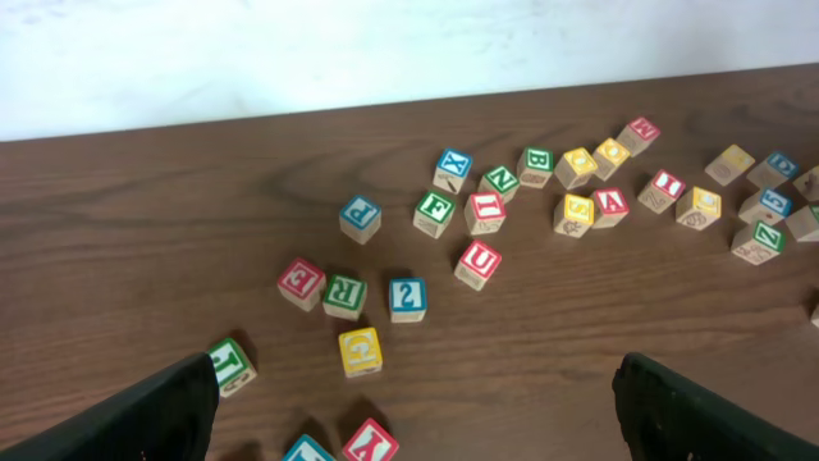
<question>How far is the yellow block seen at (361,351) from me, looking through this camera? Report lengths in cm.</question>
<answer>Estimated at 33.0 cm.</answer>
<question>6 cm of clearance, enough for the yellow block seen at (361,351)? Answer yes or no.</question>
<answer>Yes.</answer>
